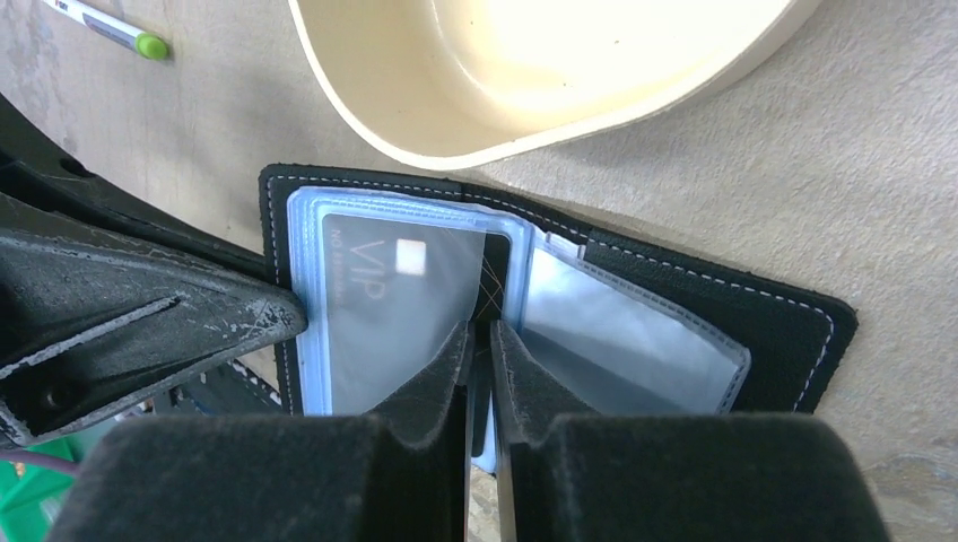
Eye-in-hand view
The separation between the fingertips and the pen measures 0.202 metres.
